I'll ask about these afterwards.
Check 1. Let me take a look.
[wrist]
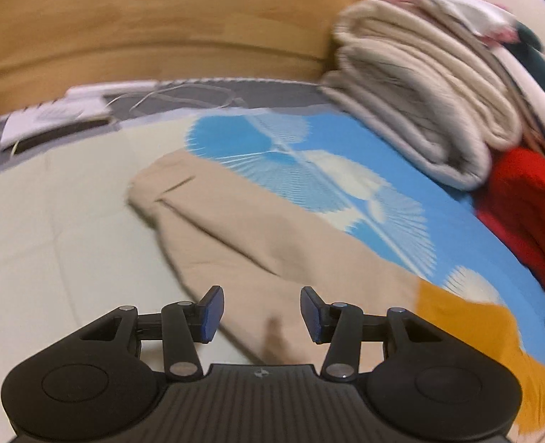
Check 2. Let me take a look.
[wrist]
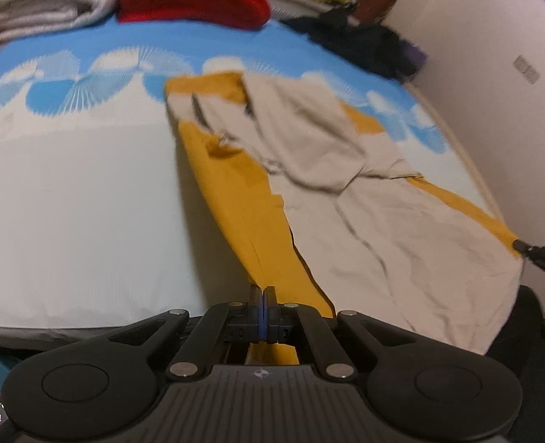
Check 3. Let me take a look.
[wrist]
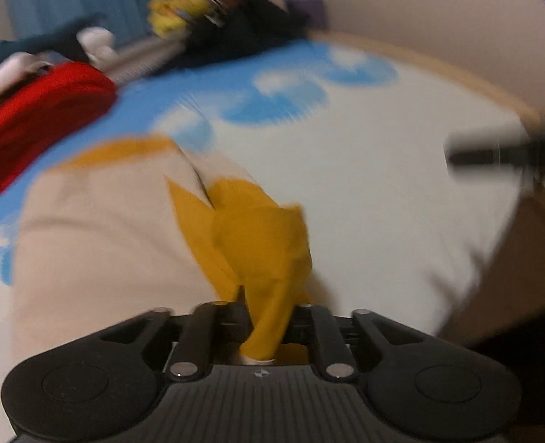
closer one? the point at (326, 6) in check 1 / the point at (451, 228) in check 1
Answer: the point at (451, 228) in check 1
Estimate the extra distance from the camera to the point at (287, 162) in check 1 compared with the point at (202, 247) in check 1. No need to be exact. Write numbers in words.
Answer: fourteen centimetres
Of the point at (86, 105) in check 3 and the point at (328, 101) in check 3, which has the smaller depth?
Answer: the point at (328, 101) in check 3
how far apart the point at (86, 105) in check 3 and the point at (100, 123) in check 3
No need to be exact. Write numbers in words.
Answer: nine centimetres
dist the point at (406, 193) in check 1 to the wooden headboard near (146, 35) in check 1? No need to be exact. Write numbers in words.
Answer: fifty-seven centimetres
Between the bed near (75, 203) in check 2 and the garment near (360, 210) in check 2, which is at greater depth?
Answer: the garment
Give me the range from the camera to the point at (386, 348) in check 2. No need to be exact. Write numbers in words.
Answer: seven centimetres
